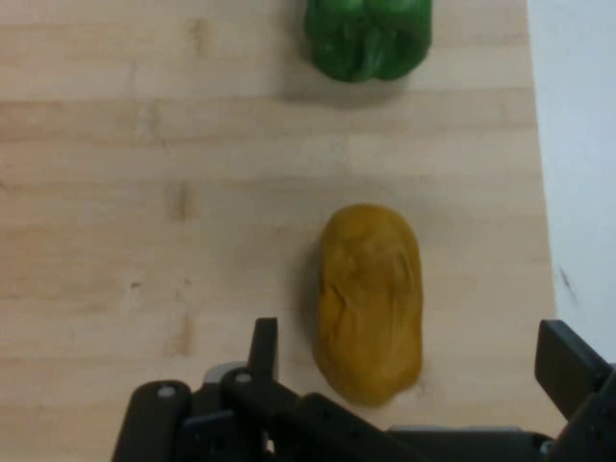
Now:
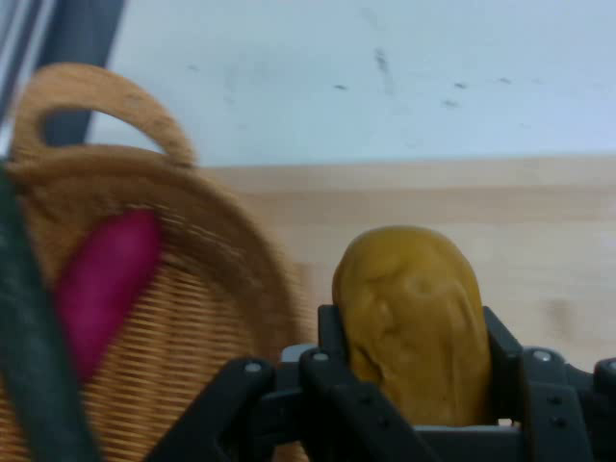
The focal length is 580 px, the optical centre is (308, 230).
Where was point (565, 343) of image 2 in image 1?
[199, 64]
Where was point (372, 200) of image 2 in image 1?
out of view
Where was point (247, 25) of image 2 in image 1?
out of view
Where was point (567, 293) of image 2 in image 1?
[207, 16]
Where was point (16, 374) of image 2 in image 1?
out of view
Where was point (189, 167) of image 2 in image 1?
out of view
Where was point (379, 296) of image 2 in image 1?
moved
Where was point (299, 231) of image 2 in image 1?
out of view
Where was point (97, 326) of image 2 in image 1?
out of view
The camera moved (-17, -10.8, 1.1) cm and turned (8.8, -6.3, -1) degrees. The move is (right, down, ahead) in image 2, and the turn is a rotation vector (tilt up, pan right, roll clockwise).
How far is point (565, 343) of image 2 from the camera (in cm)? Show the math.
Same point in image 1: (199, 64)
Lens distortion: small
Without the rotation = (199, 64) rotated by (-8.8, 6.3, 1) degrees = (268, 157)
Disparity in x = 268 - 565 = -297 px
Pixels from centre = 268 - 308 = -40 px
Depth = (focal length * move right - pixels from centre * move ahead) / disparity = (580 * (-17) - (-40) * 1.1) / (-297) = (-9860 - (-44)) / (-297) = -9816 / (-297) = 33.1 cm
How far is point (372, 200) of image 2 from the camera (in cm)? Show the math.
Same point in image 1: out of view, so can't triangulate
Estimated depth: about 37.9 cm
